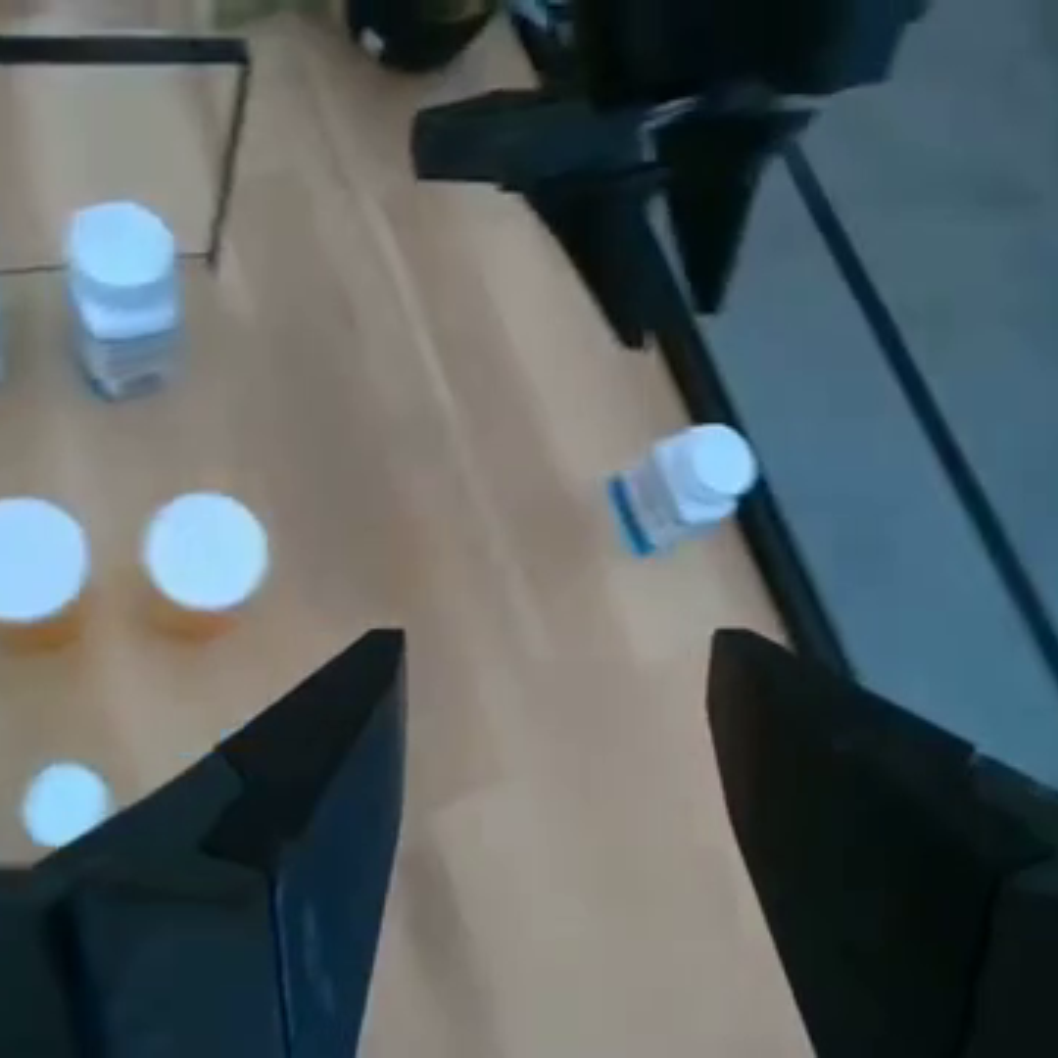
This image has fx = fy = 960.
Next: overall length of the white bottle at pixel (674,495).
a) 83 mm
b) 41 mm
a

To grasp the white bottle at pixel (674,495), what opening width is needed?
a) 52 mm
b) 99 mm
a

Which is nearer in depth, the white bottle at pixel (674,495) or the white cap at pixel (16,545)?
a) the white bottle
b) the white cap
b

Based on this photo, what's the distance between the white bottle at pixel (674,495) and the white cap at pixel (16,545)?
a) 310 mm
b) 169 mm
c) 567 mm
a

